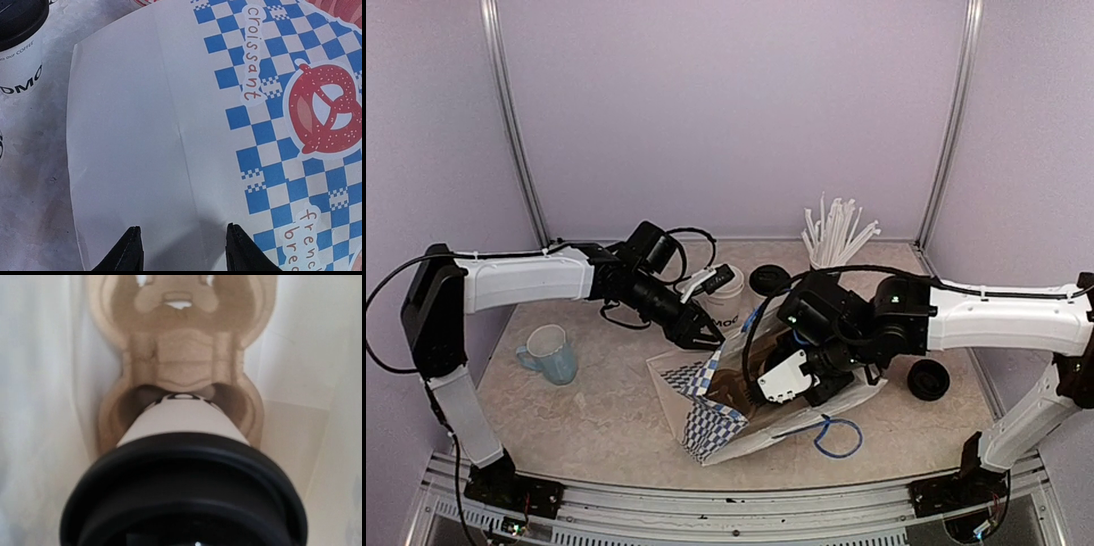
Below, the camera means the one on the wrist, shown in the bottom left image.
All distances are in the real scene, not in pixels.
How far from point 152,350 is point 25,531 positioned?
17.7 cm

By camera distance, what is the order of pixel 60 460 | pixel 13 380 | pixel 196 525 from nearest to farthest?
pixel 196 525 < pixel 13 380 < pixel 60 460

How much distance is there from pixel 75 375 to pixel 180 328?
3.21 inches

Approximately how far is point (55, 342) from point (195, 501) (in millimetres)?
155

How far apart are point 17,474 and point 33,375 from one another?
74mm

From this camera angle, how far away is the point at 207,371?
7.10 inches

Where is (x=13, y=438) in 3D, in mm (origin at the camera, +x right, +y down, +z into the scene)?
(-113, 19, 181)

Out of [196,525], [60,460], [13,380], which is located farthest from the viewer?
[60,460]

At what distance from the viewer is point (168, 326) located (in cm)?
17.4

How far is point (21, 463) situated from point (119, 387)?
9.1 centimetres

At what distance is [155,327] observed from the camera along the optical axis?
6.92 inches

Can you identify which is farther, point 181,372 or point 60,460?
point 60,460

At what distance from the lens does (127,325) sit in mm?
179

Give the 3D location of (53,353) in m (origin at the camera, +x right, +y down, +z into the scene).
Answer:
(-0.081, -0.037, 0.177)

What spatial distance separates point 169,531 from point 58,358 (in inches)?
5.82

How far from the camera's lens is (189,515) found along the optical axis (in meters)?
0.074

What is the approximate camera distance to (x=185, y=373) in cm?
18.1

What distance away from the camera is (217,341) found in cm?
17.4

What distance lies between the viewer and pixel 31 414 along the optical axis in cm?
18.2

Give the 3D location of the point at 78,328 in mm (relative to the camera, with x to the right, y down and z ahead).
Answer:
(-68, -57, 188)

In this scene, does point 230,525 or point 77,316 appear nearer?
point 230,525

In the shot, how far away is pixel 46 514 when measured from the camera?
8.38 inches
